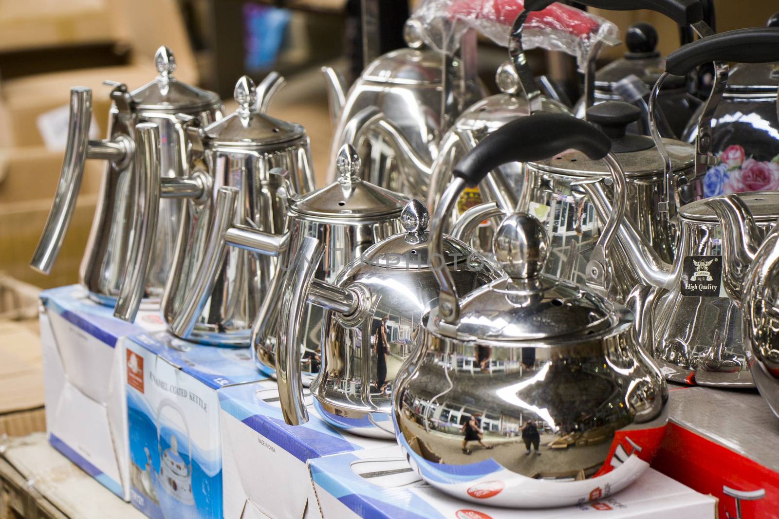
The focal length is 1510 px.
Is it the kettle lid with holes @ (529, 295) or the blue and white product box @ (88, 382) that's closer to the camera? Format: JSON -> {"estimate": "kettle lid with holes"}
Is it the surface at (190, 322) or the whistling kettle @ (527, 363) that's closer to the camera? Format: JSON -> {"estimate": "whistling kettle @ (527, 363)"}
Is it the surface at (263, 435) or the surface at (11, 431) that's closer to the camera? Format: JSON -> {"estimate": "surface at (263, 435)"}
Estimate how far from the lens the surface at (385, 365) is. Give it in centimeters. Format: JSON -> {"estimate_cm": 105.7}
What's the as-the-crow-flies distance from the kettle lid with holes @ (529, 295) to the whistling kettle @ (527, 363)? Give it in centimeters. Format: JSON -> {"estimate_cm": 4.5}
